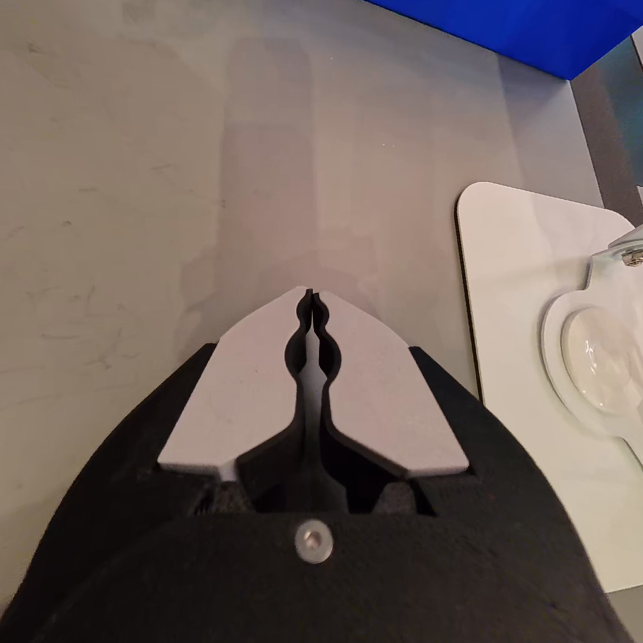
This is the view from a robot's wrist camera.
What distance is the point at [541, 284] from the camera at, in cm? Around 20.6 cm.
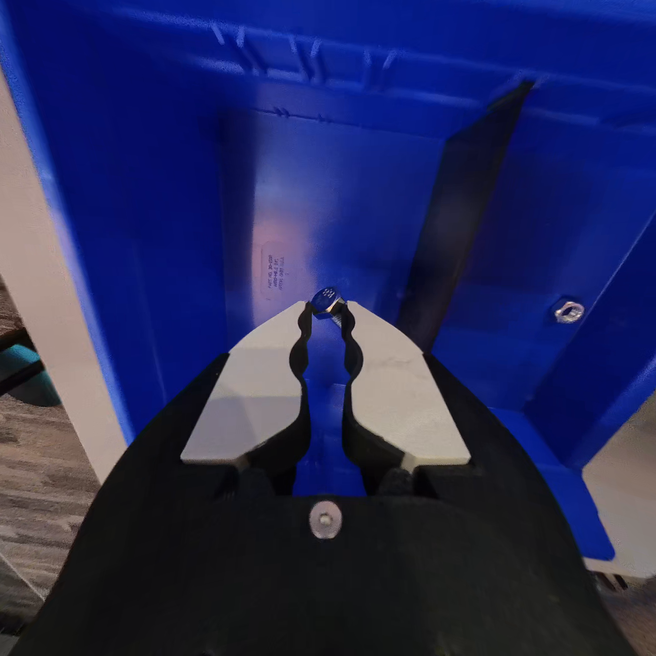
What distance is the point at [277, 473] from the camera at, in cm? Around 7.3 cm.
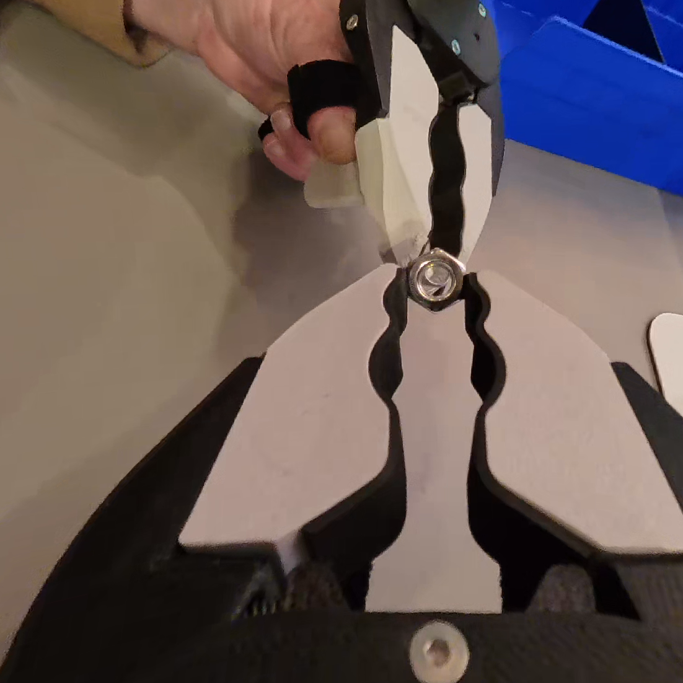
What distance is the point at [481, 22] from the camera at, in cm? Around 21.3 cm.
